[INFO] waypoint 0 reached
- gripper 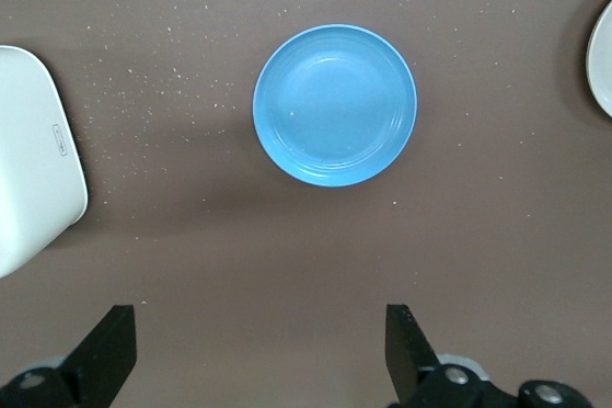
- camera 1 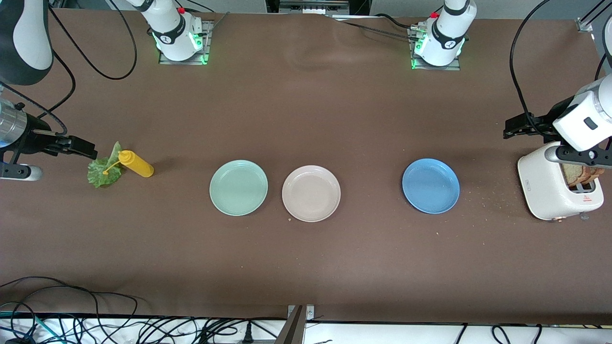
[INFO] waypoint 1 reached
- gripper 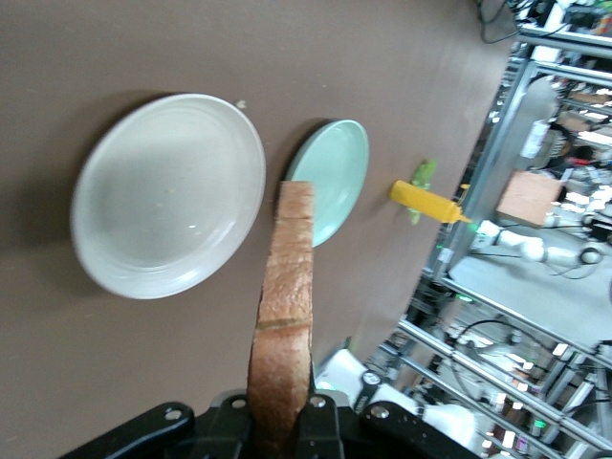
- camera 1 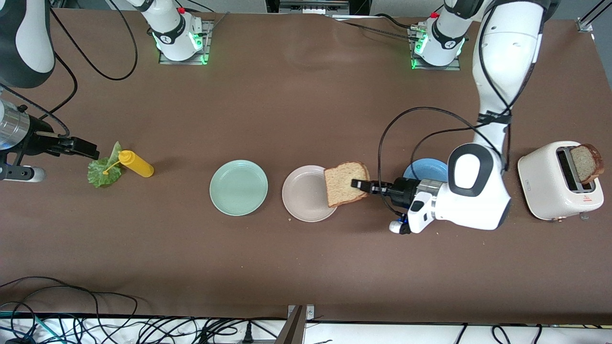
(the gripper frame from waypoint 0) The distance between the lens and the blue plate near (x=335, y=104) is 0.528m.
